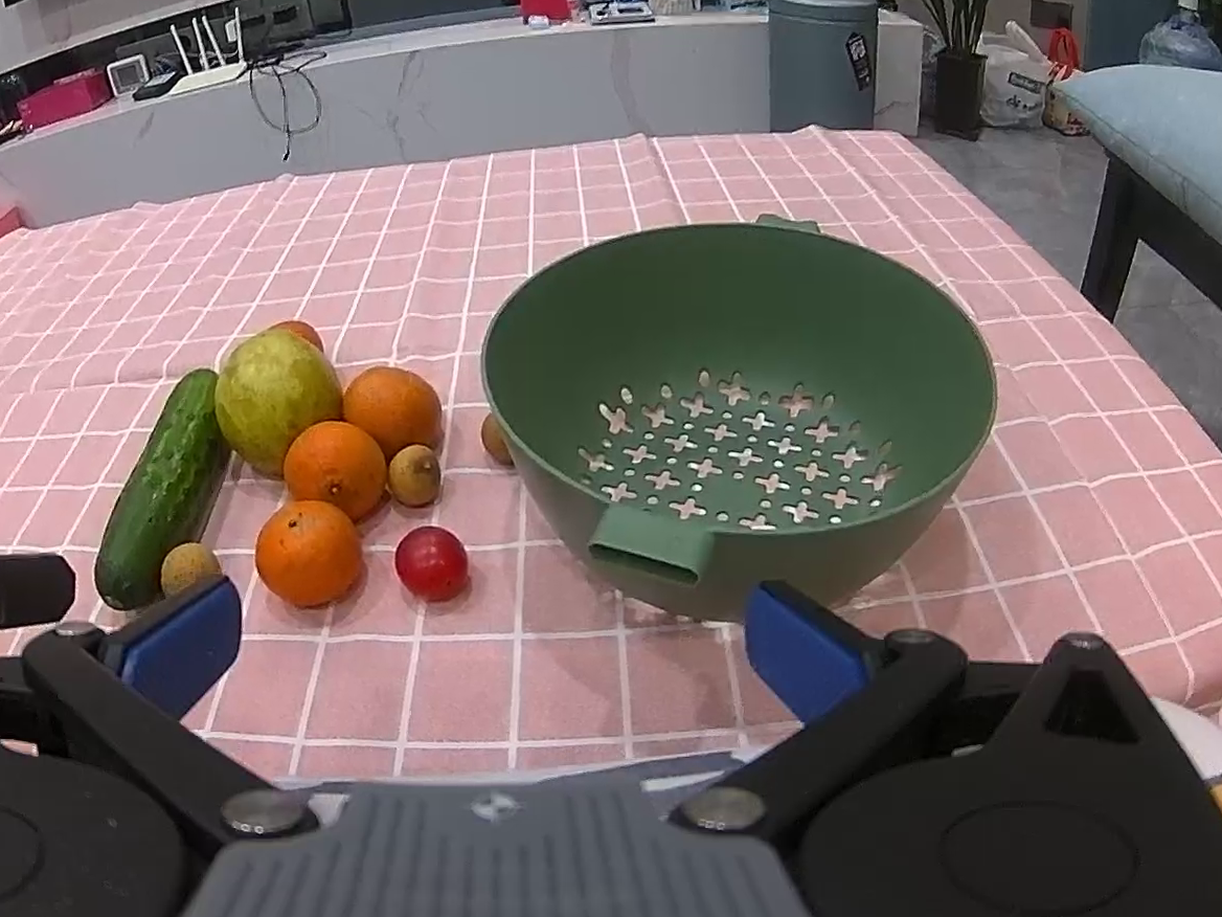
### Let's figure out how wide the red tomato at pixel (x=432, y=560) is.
2.7 cm.

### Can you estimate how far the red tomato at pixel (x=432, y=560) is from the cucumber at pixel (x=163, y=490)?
13.0 cm.

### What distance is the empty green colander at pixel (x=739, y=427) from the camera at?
31.8 cm.

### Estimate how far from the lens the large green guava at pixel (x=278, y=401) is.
31.9 cm.

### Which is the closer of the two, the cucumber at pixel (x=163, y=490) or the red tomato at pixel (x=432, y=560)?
The red tomato.

